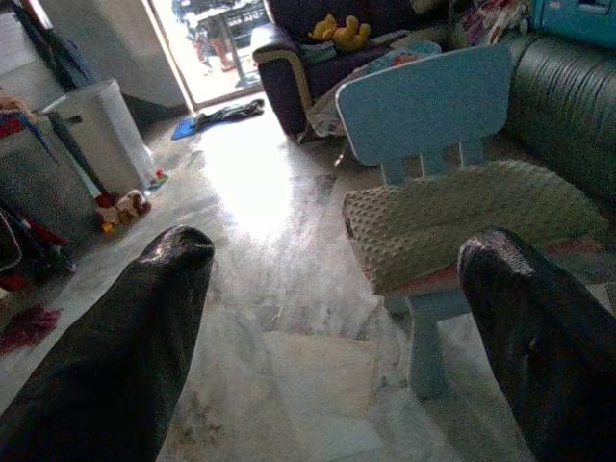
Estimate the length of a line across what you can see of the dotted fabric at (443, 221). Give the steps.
True size ≈ 42.2 cm
Edges: (353, 247), (572, 186)
Size in the image = √((572 - 353)² + (247 - 186)²) = 227 px
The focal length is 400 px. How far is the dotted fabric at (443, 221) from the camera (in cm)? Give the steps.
Depth = focal length · true size / size in the image = 400 · 42.2 / 227 = 74.4 cm
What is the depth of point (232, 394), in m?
1.024
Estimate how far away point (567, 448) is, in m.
0.066
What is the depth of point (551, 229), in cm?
68.0
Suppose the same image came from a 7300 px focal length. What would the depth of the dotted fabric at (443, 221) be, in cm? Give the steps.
Depth = focal length · true size / size in the image = 7300 · 42.2 / 227 = 1357.1 cm
